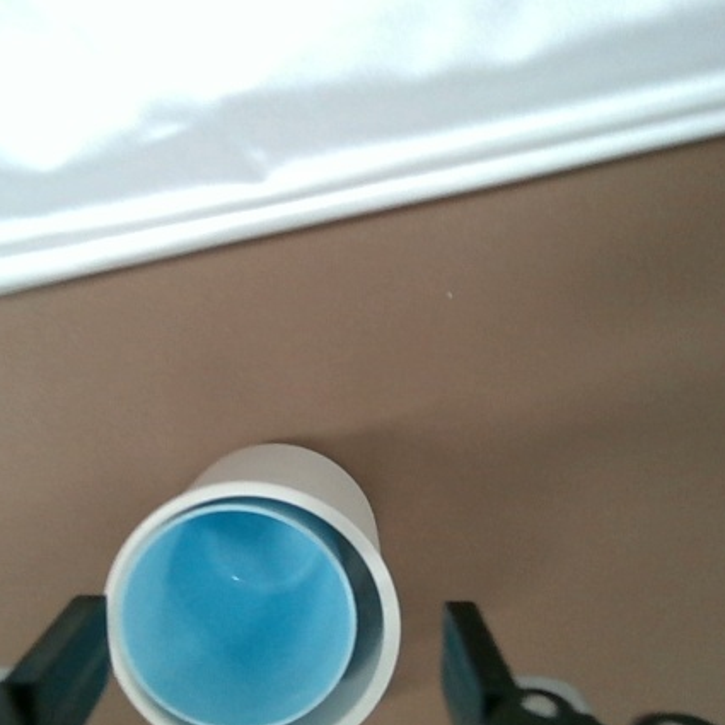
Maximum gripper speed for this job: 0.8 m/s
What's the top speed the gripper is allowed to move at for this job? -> The gripper may move at up to 0.8 m/s.
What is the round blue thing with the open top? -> A blue cup
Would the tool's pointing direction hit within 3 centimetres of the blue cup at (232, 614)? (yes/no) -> no
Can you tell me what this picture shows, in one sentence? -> A blue cup sits nested inside a white cup on a brown surface, with dark gripper fingers at the bottom edge and something shiny and white across the top.
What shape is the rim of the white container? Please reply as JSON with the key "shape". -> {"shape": "round"}
